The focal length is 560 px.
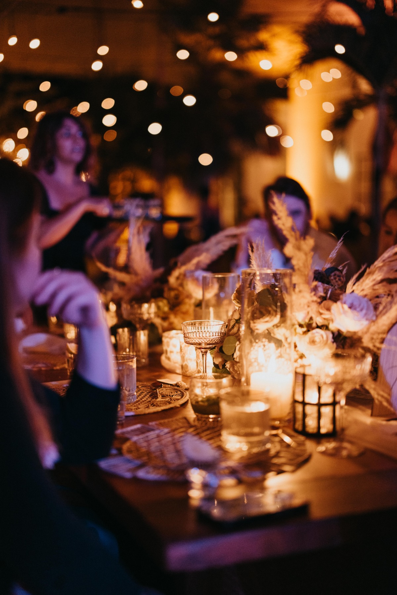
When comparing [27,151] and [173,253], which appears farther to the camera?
[173,253]

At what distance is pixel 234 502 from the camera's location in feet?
2.59

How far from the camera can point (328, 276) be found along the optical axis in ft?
4.04

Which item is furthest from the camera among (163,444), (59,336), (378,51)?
(378,51)

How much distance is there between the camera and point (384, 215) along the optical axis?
2.39 m

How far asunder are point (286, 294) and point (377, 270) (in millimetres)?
186

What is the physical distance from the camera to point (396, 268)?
1.11m

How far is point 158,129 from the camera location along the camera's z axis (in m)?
5.79

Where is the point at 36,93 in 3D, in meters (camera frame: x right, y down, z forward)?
(-1.72, -2.17, 5.96)

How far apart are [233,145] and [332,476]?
19.9 ft

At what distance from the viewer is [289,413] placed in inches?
45.2

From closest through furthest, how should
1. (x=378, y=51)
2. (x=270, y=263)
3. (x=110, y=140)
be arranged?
(x=270, y=263)
(x=378, y=51)
(x=110, y=140)

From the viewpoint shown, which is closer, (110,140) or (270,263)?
(270,263)

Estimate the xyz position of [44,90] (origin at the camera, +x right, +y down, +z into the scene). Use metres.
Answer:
(-1.39, -1.88, 5.07)

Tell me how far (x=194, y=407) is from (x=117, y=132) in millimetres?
5658

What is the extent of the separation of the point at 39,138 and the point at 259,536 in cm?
236

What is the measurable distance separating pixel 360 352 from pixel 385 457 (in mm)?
215

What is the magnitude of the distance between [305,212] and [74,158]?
113cm

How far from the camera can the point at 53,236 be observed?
8.27 ft

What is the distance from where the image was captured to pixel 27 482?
718 mm

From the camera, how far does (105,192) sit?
6.77 m

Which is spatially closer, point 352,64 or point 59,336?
point 59,336

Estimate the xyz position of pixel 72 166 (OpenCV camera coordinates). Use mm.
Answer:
(-622, -651, 2777)
